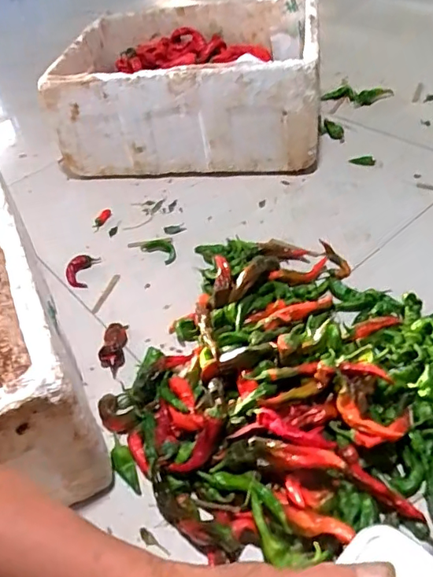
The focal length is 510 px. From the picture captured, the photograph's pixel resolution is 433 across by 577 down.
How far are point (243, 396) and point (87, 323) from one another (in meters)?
0.337

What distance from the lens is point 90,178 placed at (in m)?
1.222

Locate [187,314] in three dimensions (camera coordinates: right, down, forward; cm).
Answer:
(-5.0, 4.5, 88.8)

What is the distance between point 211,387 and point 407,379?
0.269 m

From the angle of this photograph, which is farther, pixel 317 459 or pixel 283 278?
pixel 283 278

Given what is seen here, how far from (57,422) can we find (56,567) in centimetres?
28.7

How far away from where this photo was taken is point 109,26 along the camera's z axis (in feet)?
4.478

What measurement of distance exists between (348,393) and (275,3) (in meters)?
1.151

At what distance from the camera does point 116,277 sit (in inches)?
37.55

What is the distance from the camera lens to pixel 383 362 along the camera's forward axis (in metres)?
0.777

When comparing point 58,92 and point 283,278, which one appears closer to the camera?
point 283,278

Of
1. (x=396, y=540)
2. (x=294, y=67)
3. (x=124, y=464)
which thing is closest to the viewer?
(x=396, y=540)

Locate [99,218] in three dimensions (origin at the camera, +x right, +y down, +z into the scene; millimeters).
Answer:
(-253, -153, 1084)

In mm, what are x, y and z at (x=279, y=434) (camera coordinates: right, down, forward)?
(75, 173, 625)

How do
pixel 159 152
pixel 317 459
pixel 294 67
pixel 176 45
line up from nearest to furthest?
pixel 317 459 → pixel 294 67 → pixel 159 152 → pixel 176 45

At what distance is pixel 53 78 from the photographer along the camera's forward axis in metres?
1.055

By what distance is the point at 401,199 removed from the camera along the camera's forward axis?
3.497 feet

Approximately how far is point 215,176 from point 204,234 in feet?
0.622

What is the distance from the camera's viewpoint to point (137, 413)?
2.447ft

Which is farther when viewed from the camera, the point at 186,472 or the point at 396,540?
the point at 186,472

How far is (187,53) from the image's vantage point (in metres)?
1.372

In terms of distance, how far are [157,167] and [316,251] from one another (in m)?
0.446

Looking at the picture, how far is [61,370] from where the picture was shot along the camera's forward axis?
1.738ft
